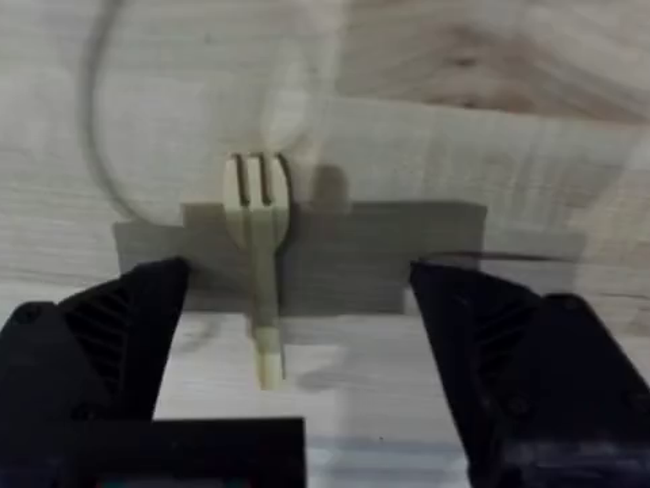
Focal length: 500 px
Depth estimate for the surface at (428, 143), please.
18.4 centimeters.

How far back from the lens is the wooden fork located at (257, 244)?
19.5 centimeters.

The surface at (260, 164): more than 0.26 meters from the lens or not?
No.

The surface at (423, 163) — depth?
18.8 centimeters.

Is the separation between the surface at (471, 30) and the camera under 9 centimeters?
No.

